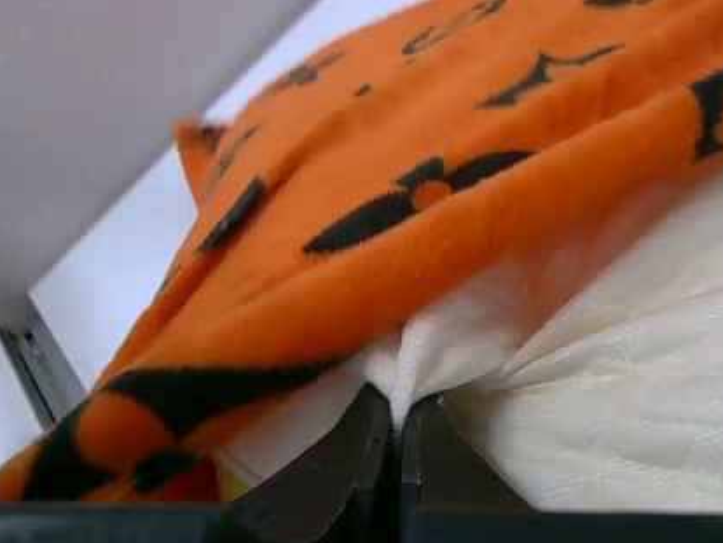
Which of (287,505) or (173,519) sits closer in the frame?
(173,519)

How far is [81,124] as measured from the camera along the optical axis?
2.258 feet

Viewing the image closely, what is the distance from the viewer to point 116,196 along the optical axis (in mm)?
732

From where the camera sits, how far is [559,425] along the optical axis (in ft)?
0.43

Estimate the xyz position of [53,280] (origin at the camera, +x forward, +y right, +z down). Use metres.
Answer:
(0.688, -0.286, 0.009)

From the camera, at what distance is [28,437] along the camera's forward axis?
1.867 feet

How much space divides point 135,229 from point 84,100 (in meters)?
0.13

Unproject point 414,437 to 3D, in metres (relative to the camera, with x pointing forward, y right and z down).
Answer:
(0.105, 0.008, 0.025)

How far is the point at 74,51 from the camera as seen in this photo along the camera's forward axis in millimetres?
659

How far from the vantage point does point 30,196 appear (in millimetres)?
690

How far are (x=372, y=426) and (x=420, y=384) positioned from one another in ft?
0.06

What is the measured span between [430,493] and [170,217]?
596 mm

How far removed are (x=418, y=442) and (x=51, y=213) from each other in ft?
2.23

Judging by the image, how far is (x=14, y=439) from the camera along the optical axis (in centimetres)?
58.0

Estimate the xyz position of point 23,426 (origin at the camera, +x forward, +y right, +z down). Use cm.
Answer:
(58.2, -26.7, 12.4)

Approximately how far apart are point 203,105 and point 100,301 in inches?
9.24

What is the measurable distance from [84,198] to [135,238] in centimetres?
9.9

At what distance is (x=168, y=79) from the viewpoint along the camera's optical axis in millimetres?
714

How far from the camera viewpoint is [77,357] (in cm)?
60.4
